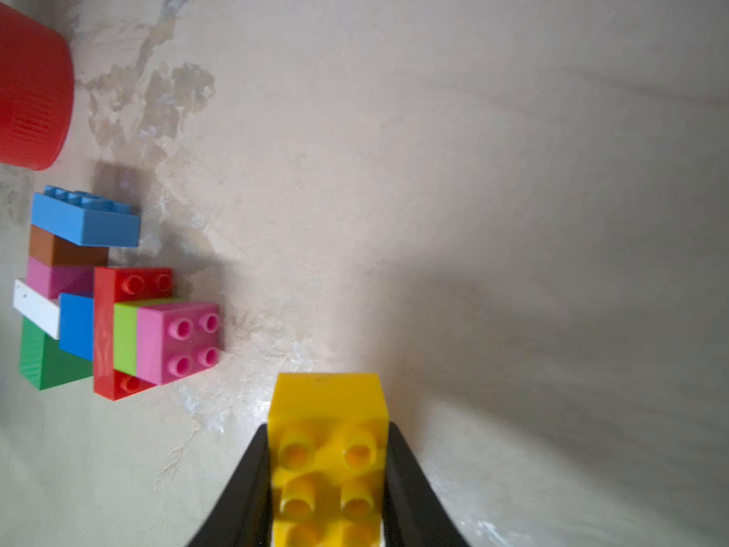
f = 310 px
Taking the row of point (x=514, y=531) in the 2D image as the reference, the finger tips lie above it.
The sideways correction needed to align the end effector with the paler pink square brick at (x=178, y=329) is 73 mm left.
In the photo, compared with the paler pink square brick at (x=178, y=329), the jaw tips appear lower.
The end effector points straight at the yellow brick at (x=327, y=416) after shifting 1 mm left and 23 mm up.
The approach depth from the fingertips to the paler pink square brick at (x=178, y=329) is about 56 mm.
